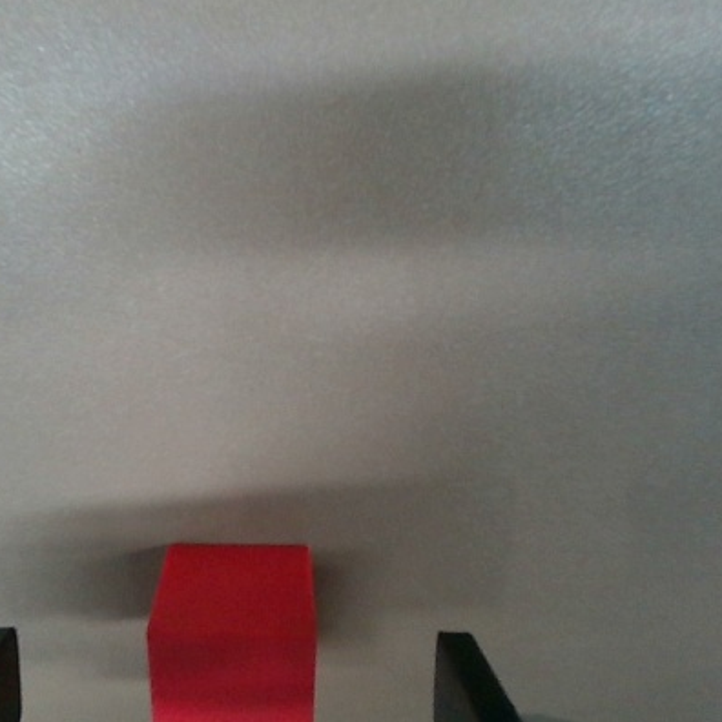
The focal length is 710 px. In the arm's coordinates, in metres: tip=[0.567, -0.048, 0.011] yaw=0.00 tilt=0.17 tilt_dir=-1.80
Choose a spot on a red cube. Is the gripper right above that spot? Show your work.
Red cube: pixel (234, 618)
Going straight down, the gripper lands at: (229, 676)
Error right in the image ~ 0.004 m
Error up in the image ~ 0.027 m
Image right, in the arm's axes = (cos(yaw), sin(yaw)) = (cos(0.00), sin(0.00)) = (1.000, 0.000)
Image up, in the arm's axes = (-sin(yaw), cos(yaw)) = (0.000, 1.000)
Move = error right * image right + error up * image up = 0.004 * (1.000, 0.000) + 0.027 * (0.000, 1.000) = (0.004, 0.027) m
Target = tip + move = (0.567, -0.048) + (0.004, 0.027) = (0.571, -0.021) m
Length of the move = sqrt(0.004**2 + 0.027**2) = 0.027 m
Lined up (within 0.02 m)? 0.027 >= 0.02, so no
